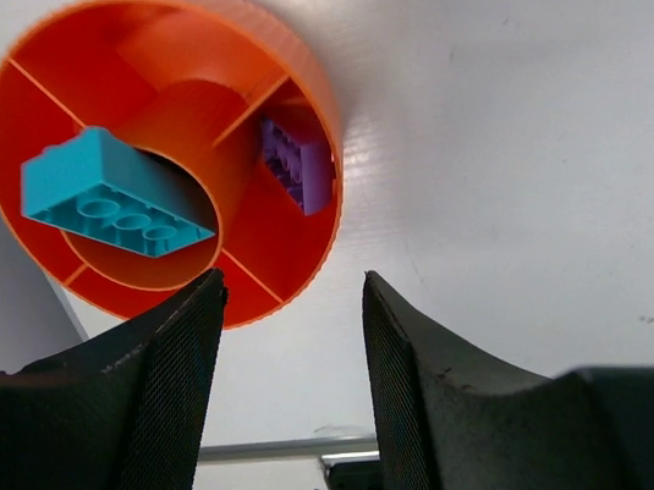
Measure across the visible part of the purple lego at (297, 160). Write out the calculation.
Physical size ~ 3.8 cm
Edge pixels: (296, 122), (300, 206)
Apparent size = sqrt((300 - 296)**2 + (206 - 122)**2) = 84 px
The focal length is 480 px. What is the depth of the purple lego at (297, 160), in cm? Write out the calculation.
Depth = focal length * physical size / apparent size = 480 * 3.8 / 84 = 21.7 cm
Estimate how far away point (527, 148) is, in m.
0.26
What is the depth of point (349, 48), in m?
0.25
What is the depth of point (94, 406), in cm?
6.2
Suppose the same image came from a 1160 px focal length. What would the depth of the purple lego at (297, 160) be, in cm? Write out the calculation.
Depth = focal length * physical size / apparent size = 1160 * 3.8 / 84 = 52.5 cm
